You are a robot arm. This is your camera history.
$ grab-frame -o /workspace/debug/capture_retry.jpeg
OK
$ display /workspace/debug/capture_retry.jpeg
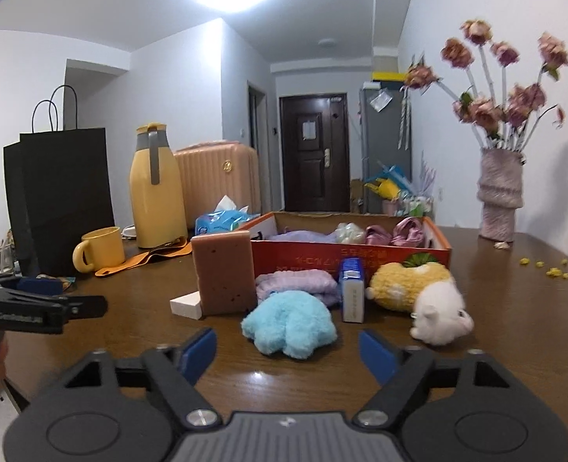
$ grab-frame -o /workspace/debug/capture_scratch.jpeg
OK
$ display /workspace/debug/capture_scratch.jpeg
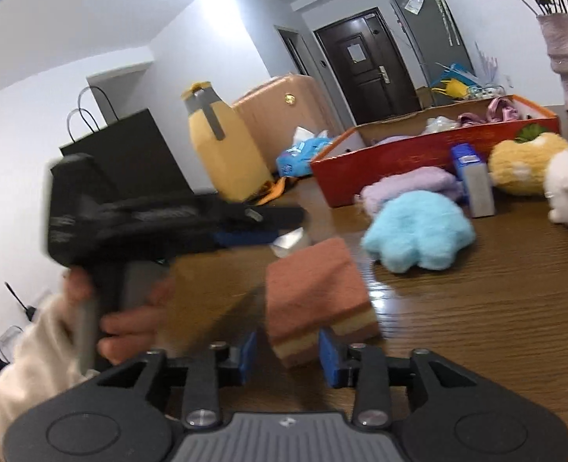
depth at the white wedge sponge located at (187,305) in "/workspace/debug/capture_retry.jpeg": 33.7cm
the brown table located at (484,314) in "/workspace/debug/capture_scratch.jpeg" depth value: 14.3cm
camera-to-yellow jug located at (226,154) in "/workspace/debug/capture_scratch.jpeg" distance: 64.2cm
